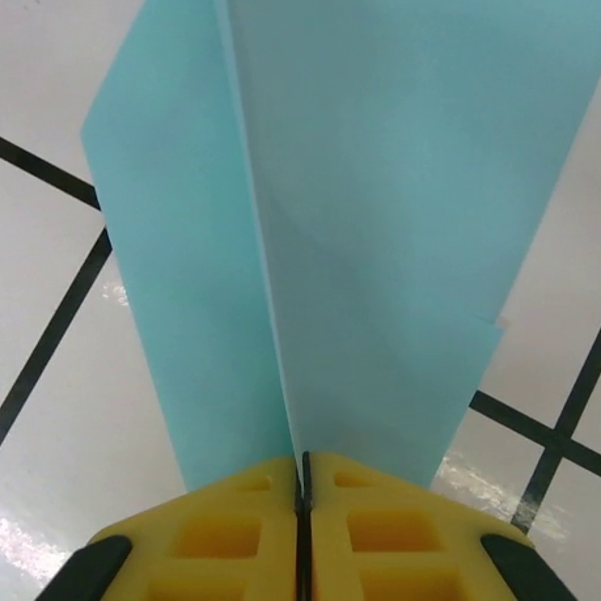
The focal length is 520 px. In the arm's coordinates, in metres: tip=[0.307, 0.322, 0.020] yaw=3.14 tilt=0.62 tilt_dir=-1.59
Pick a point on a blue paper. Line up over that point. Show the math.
Blue paper: pixel (393, 115)
Spot straight below the gripper: (303, 474)
Gap right in the image: about 0.020 m
Gap up in the image: about 0.072 m
Image right, in the arm's axes = (cos(yaw), sin(yaw)) = (cos(3.14), sin(3.14)) = (-1.000, 0.002)
Image up, in the arm's axes = (-sin(yaw), cos(yaw)) = (-0.002, -1.000)
Move = gap right * image right + gap up * image up = 0.020 * (-1.000, 0.002) + 0.072 * (-0.002, -1.000) = (-0.020, -0.072) m
Target = tip + move = (0.307, 0.322) + (-0.020, -0.072) = (0.287, 0.250) m
Distance to move = sqrt((-0.020)^2 + (-0.072)^2) = 0.075 m
Lined up before moving (within 0.02 m)? 0.075 >= 0.02, so no
